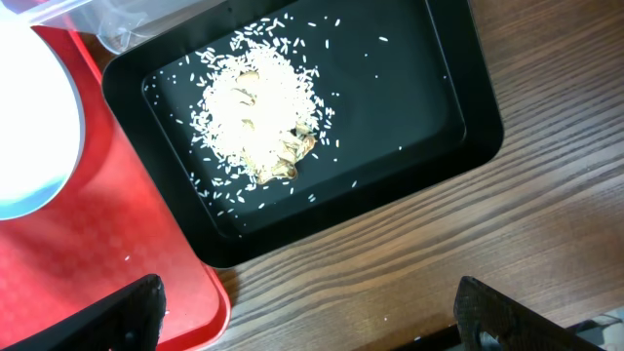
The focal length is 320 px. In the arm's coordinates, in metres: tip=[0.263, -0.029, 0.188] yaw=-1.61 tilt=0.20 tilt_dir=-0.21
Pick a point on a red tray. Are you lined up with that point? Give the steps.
Red tray: pixel (102, 238)
Going straight down, the gripper lands at: (303, 163)
Error right in the picture ≈ -0.193 m
Error up in the picture ≈ -0.074 m
Picture right, in the arm's axes = (cos(yaw), sin(yaw)) = (cos(-1.61), sin(-1.61)) = (-0.039, -0.999)
Picture up, in the arm's axes = (-sin(yaw), cos(yaw)) = (0.999, -0.039)
Move = error right · picture right + error up · picture up = -0.193 · (-0.039, -0.999) + (-0.074) · (0.999, -0.039) = (-0.066, 0.196) m
New position = tip + move = (0.263, -0.029) + (-0.066, 0.196) = (0.197, 0.167) m
Length of the move = √((-0.066)² + 0.196²) = 0.207 m
Lined up (within 0.02 m)? 0.207 ≥ 0.02, so no
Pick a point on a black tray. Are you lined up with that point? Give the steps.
Black tray: pixel (416, 127)
Going straight down, the gripper lands at: (303, 163)
Error right in the picture ≈ 0.100 m
Error up in the picture ≈ 0.033 m
Picture right, in the arm's axes = (cos(yaw), sin(yaw)) = (cos(-1.61), sin(-1.61)) = (-0.039, -0.999)
Picture up, in the arm's axes = (-sin(yaw), cos(yaw)) = (0.999, -0.039)
Move = error right · picture right + error up · picture up = 0.100 · (-0.039, -0.999) + 0.033 · (0.999, -0.039) = (0.029, -0.101) m
New position = tip + move = (0.263, -0.029) + (0.029, -0.101) = (0.292, -0.130) m
Length of the move = √(0.029² + (-0.101)²) = 0.105 m
Lined up (within 0.02 m)? 0.105 ≥ 0.02, so no
